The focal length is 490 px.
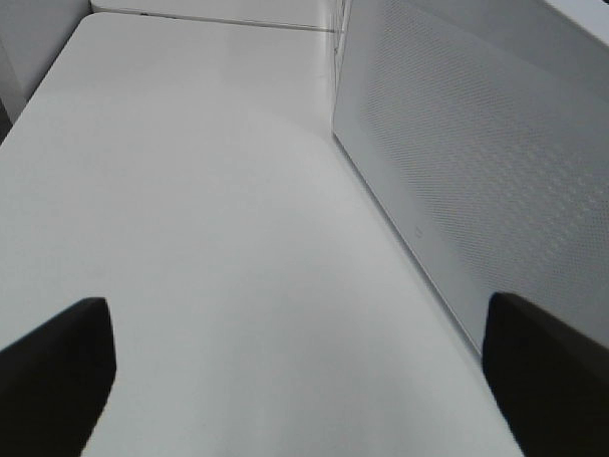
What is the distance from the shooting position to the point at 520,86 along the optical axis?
27.7 centimetres

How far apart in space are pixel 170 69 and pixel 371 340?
0.413 meters

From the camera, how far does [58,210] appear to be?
0.452 m

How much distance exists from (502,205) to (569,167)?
0.199ft

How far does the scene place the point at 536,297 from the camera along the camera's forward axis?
1.019 feet

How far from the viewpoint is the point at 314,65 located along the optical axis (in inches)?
24.73

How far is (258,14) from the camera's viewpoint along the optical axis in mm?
699

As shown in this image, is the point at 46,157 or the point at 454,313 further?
the point at 46,157

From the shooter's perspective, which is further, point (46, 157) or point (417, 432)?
point (46, 157)

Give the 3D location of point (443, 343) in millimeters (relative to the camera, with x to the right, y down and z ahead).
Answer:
(109, 90, 396)

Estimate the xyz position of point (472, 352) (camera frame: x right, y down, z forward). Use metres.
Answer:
(0.130, 0.096, 0.393)

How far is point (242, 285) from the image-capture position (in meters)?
0.416

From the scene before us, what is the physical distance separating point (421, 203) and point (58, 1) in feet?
1.692

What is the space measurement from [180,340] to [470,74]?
10.99 inches

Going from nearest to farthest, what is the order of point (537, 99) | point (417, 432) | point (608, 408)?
point (608, 408)
point (537, 99)
point (417, 432)

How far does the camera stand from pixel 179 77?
0.592 metres

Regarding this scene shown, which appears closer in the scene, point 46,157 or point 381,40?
point 381,40

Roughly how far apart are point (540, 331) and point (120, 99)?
0.551 metres

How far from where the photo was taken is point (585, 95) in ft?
0.785

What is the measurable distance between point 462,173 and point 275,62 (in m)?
0.361

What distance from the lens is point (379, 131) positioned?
0.442 metres

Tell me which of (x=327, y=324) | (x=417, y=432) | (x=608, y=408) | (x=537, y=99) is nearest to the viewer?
(x=608, y=408)

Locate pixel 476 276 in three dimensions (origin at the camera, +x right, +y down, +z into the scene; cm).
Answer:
(12.5, 3.5, 36.6)
